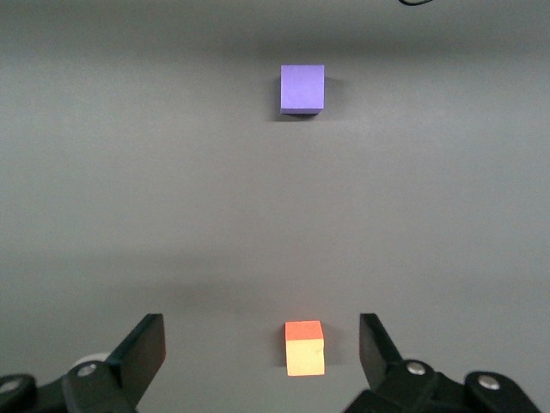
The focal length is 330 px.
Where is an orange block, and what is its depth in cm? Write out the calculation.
Position in the image: (304, 337)
Endpoints: (304, 321), (305, 375)
Span in the image = √((305 - 304)² + (375 - 321)²) = 54 px
Physical span ≈ 8.4 cm
Depth = focal length × physical span / span in the image = 330 × 8.4 / 54 = 51.3 cm
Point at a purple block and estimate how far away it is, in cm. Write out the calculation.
Position in the image: (302, 81)
Endpoints: (302, 65), (302, 113)
Span in the image = 113 - 65 = 48 px
Physical span ≈ 6.5 cm
Depth = focal length × physical span / span in the image = 330 × 6.5 / 48 = 44.7 cm
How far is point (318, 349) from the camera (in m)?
0.529
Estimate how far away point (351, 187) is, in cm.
54.7
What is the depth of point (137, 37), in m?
0.516
